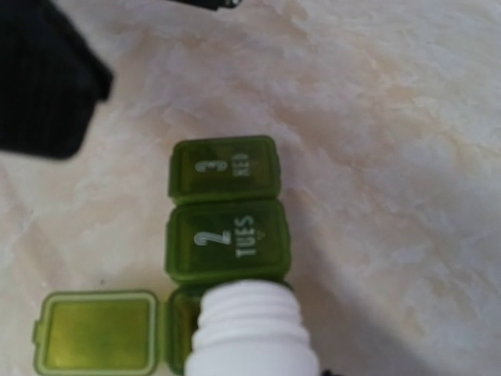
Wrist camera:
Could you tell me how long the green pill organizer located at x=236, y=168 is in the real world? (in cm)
4.1

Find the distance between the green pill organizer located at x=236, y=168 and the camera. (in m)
0.146

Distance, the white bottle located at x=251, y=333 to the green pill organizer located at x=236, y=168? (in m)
0.074

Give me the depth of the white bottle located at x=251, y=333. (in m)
0.084

